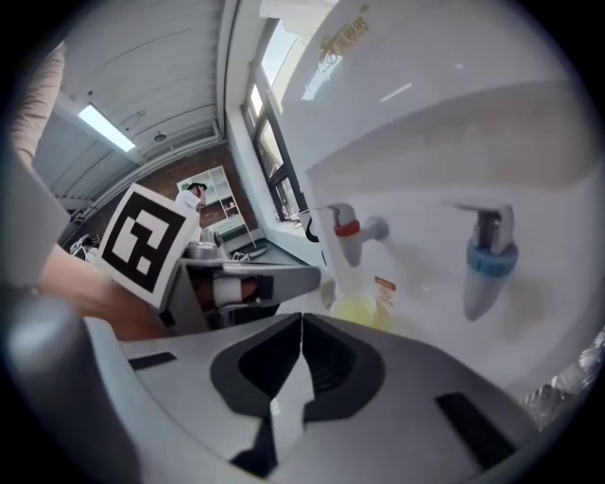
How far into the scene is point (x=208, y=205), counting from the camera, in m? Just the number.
2.628
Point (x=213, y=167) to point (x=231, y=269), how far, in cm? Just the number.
355.4
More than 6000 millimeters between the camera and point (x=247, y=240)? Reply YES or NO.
NO
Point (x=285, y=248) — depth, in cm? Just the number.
197.0
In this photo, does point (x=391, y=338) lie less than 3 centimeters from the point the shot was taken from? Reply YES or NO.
NO
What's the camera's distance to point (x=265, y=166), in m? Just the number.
2.122
